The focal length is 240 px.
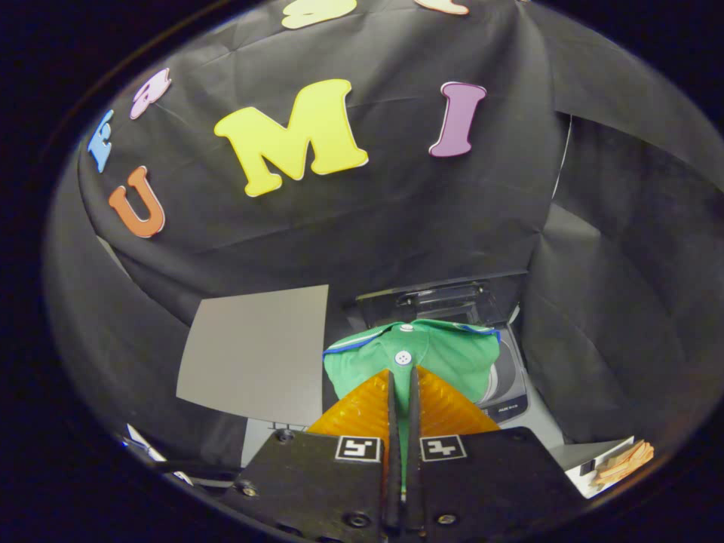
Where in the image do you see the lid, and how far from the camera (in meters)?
(445,297), 0.472 meters

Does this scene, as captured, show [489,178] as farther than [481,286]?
Yes

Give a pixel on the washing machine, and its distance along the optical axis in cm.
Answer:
[510, 391], 42.0 cm

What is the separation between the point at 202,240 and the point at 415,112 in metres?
0.84

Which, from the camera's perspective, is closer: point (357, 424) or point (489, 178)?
point (357, 424)

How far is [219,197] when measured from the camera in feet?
2.06

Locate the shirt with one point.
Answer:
(437, 354)

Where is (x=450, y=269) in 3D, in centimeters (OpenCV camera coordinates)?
(38.8, -1.0, 102.2)

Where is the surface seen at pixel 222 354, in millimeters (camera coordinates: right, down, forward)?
(-292, 185, 405)

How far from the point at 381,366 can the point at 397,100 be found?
628 mm

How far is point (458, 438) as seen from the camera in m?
0.06

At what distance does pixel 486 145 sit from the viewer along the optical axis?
52.7 cm

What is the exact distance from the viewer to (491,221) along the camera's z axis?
750 millimetres

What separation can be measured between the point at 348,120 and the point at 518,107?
1.471 feet

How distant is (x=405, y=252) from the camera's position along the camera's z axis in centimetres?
93.7

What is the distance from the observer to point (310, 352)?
39.1cm

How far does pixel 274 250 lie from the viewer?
2.775 feet

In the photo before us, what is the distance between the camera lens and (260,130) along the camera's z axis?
1.559ft

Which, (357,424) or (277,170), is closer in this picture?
(357,424)

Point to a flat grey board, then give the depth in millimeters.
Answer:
(256, 350), 404 millimeters

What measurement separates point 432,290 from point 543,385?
3.038 feet
